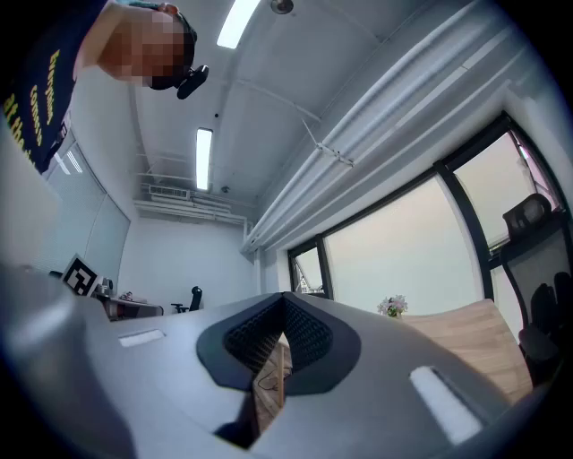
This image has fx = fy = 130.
Question: What's the depth to point column 306, row 261 (m)? No need to be exact.
Answer: 2.5 m

Question: I'm trying to figure out how much farther back point column 286, row 236 is than point column 402, row 184. Any idea (m)? No need to be exact.
Answer: 1.3 m

Question: Quick one: depth of point column 265, row 264 (m)? No need to be exact.
Answer: 3.1 m

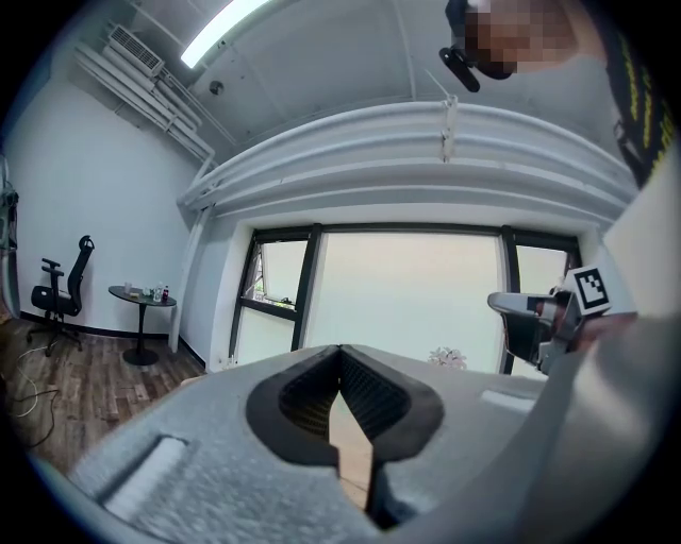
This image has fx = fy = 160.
Question: What's the depth to point column 487, row 295 (m)? No need to be exact.
Answer: 1.0 m

Question: Quick one: depth of point column 391, row 324 (m)? No need to be exact.
Answer: 1.2 m

